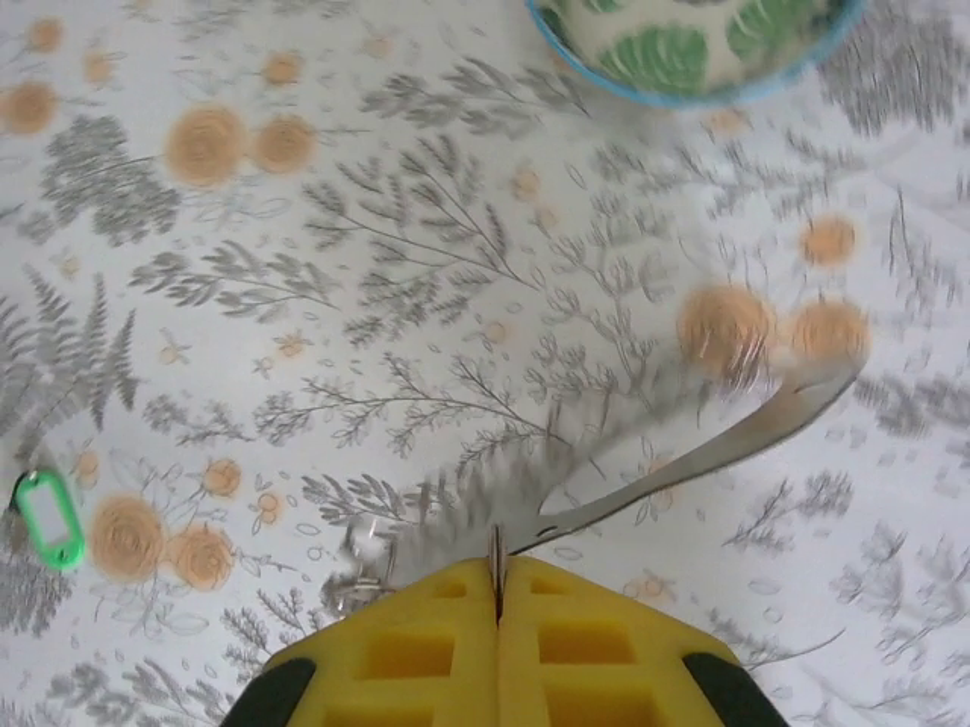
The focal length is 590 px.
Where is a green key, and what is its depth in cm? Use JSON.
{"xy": [49, 518], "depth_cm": 28.5}
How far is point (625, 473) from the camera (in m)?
0.25
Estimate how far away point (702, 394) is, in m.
0.25
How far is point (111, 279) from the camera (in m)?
0.29
